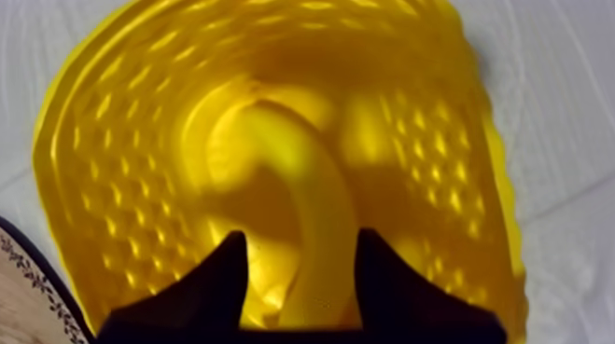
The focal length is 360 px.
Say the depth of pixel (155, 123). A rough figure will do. Maybe 201 millimeters.
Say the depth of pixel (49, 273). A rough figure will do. Maybe 244 millimeters.
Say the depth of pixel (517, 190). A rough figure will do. Maybe 216 millimeters.
